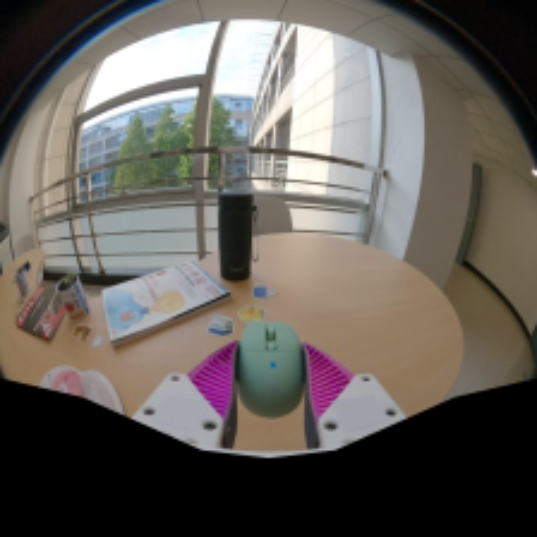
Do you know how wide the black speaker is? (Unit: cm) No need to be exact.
~7 cm
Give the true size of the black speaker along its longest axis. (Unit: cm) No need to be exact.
~21 cm
